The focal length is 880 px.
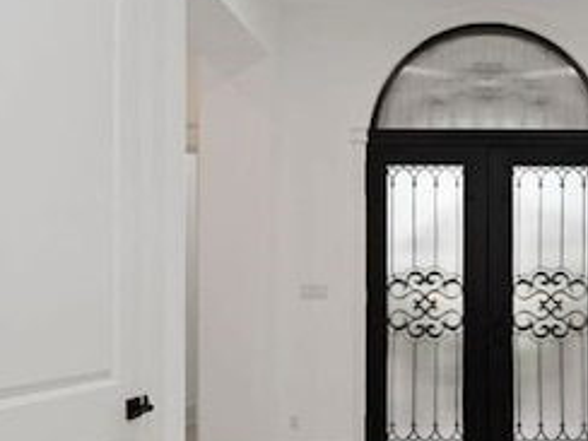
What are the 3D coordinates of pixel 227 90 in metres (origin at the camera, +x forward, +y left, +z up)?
(6.37, 0.41, 0.87)

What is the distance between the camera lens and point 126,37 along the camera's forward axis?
116 inches

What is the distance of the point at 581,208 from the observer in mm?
6133

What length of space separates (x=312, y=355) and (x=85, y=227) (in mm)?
3874

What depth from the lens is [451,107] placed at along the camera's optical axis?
639cm

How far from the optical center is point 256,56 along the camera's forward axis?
6285 mm

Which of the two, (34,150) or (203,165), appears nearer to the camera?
(34,150)

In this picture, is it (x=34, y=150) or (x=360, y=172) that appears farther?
(x=360, y=172)

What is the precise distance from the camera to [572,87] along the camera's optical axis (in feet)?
20.5

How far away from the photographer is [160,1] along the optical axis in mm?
3208

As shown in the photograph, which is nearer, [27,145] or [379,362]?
[27,145]

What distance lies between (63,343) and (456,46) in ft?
15.2

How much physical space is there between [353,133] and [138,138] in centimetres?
357

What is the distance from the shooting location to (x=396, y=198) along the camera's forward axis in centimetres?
640

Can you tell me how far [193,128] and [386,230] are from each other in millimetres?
3018

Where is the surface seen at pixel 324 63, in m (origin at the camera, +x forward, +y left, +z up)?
(6.53, -0.25, 1.11)

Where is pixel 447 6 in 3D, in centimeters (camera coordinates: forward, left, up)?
(630, -109, 151)

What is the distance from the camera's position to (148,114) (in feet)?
10.1

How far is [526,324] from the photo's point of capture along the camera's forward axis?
614cm

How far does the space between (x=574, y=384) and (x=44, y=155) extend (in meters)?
4.66

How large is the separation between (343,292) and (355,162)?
937mm
